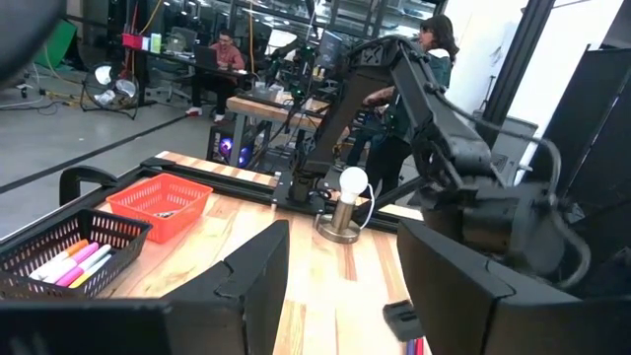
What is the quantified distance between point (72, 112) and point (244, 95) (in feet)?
8.923

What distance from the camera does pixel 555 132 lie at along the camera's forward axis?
242.1cm

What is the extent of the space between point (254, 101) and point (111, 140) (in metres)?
1.957

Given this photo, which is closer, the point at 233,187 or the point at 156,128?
the point at 233,187

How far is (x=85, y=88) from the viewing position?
368.1 cm

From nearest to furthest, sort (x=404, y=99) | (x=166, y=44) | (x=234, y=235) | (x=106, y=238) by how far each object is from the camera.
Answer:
(x=404, y=99)
(x=106, y=238)
(x=234, y=235)
(x=166, y=44)

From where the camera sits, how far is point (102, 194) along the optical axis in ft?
1.944

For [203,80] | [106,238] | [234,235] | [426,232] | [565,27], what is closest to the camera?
[426,232]

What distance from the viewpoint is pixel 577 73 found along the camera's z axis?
2.401m

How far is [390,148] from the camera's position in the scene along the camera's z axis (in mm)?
2143

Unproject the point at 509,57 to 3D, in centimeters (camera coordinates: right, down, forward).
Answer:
(37.9, -24.3, 62.5)

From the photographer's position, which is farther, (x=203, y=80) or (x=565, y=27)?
(x=203, y=80)

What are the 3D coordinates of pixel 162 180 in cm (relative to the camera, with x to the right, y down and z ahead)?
(-30.7, 0.1, 62.9)

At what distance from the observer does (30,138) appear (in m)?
2.725

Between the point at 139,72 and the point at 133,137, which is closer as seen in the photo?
the point at 133,137

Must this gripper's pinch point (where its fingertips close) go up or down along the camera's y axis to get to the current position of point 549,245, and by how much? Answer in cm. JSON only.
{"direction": "down", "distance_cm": 3.7}

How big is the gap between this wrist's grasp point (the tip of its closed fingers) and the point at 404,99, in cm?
35.7

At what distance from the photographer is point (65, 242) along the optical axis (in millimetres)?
444

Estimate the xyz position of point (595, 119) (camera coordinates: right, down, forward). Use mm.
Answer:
(1864, -407, 2120)

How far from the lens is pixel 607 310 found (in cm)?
3.9

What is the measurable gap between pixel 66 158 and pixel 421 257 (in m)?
3.227

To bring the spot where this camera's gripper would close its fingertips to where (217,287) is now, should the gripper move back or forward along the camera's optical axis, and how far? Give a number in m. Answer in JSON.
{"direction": "back", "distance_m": 0.048}

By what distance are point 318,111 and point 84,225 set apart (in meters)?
1.685

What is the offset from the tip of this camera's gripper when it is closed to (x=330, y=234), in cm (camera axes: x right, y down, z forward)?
(1.7, 9.3, 55.7)

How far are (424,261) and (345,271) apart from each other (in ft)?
1.679

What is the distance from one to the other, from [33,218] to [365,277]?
2092 millimetres

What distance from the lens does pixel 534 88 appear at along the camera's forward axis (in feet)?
10.005
